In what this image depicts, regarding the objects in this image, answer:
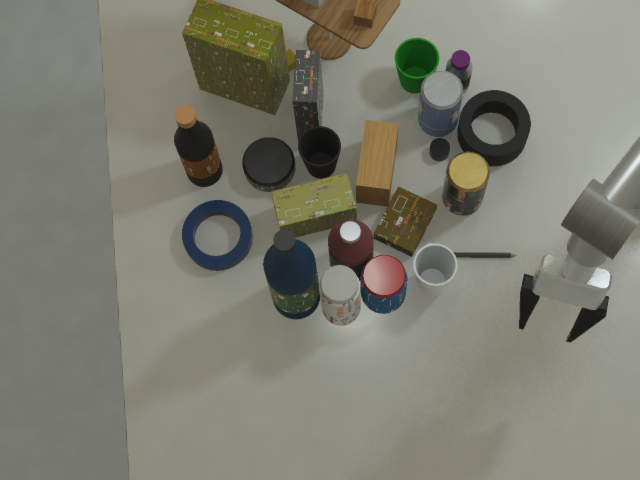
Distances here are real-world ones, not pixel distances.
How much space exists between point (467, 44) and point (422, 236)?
13.78 inches

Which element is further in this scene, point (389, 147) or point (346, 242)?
point (389, 147)

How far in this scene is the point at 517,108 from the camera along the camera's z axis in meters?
1.96

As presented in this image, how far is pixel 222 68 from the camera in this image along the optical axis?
191.6 centimetres

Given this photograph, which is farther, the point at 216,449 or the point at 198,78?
the point at 198,78

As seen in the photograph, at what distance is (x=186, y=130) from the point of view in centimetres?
179.9

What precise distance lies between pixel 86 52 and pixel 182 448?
144.8cm

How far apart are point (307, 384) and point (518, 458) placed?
341 mm

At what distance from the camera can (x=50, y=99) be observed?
2989 mm

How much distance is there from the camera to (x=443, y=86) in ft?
6.22

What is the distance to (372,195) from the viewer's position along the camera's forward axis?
1928 mm

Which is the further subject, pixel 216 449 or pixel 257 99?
pixel 257 99

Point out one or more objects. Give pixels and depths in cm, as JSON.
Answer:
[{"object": "box", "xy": [307, 90], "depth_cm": 185.3}, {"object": "can", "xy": [269, 164], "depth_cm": 196.1}]

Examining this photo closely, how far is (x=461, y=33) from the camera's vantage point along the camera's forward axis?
205.6 centimetres

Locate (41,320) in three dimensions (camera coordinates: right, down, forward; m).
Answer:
(-0.647, 0.187, 2.823)

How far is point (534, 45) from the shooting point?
2.04 meters

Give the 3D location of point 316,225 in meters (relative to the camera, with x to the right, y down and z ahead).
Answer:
(-0.006, -0.023, 1.926)

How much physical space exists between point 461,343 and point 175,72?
26.05 inches
